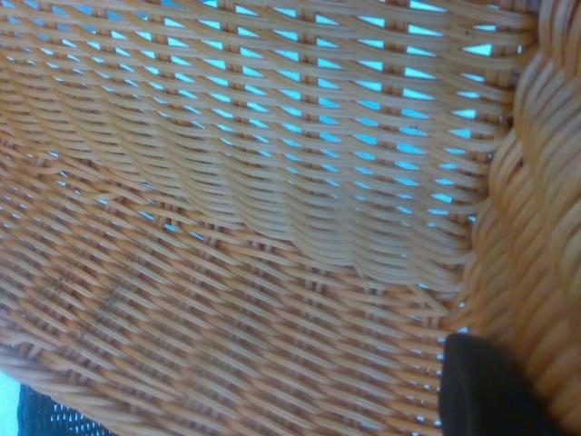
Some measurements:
I want to know how far the point at (477, 352) is from the camera. A rough figure will do.
11 cm
How far into the scene is the point at (487, 395), counting from the camera? A rough figure will do.
10 cm
